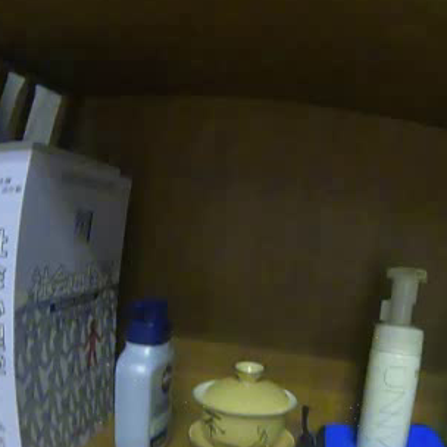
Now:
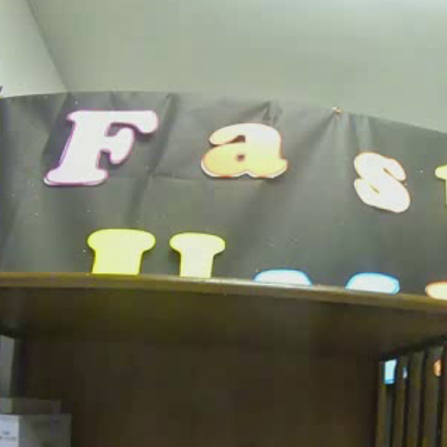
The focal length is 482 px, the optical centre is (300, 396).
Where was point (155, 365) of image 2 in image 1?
[269, 127]
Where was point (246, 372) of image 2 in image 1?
[406, 151]
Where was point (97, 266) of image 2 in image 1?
hidden
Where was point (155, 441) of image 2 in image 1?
[256, 235]
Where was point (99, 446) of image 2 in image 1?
[168, 239]
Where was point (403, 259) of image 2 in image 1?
out of view
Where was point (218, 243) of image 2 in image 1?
hidden
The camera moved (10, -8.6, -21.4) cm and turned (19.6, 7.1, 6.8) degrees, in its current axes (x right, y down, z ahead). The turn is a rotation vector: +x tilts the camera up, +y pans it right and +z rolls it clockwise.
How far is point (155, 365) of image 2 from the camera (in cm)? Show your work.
In image 1: (269, 127)
Lens distortion: too large to triangulate
Depth ≈ 66.5 cm
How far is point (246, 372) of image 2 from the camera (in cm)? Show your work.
In image 1: (406, 151)
Lens distortion: too large to triangulate
Depth ≈ 68.4 cm
